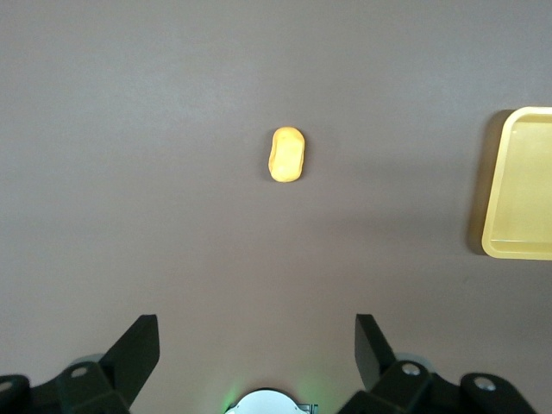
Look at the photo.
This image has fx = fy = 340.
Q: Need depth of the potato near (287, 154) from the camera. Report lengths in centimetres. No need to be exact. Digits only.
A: 55
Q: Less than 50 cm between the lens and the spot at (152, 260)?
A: No
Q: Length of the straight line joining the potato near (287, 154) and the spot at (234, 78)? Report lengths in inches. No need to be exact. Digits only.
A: 7
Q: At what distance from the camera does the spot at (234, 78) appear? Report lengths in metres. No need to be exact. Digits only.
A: 0.57
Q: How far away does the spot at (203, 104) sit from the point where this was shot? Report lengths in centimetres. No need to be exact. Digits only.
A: 59
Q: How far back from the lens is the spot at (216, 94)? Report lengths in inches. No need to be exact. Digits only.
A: 23
